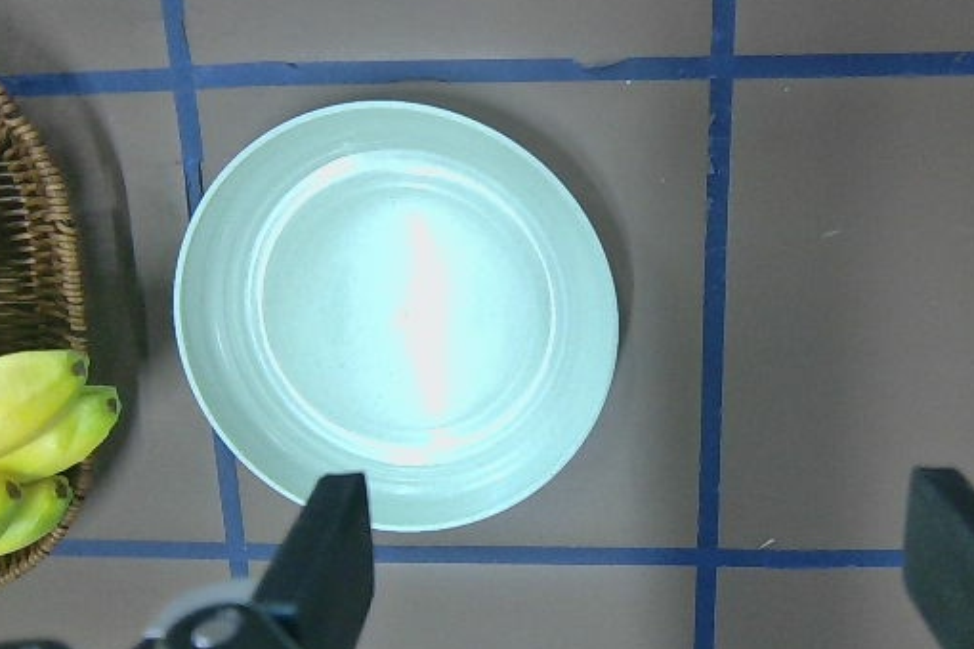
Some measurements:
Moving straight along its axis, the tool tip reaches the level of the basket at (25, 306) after 10.1 inches.
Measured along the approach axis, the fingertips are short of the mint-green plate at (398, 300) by 10.0 inches.
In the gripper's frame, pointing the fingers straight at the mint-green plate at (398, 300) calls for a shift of 3.9 inches to the left and 1.1 inches down.
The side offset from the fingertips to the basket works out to 10.9 inches to the left.
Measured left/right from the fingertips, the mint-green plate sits 3.9 inches to the left.
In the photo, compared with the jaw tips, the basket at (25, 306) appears higher.
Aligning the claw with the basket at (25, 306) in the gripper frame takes 10.9 inches to the left and 1.2 inches down.
